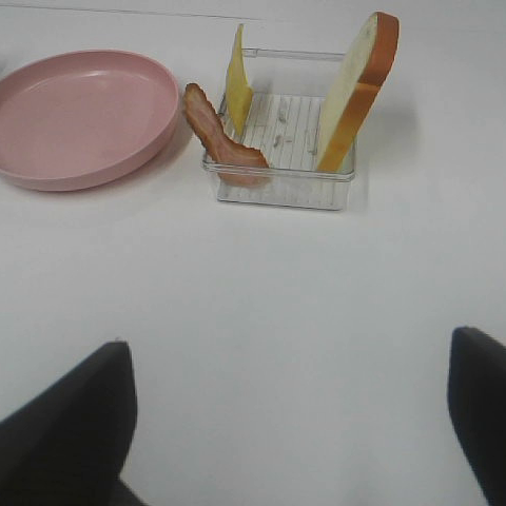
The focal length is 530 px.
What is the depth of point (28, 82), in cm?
57.5
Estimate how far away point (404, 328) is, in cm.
39.4
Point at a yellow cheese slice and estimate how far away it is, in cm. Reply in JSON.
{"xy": [237, 92], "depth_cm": 53.2}
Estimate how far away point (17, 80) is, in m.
0.57
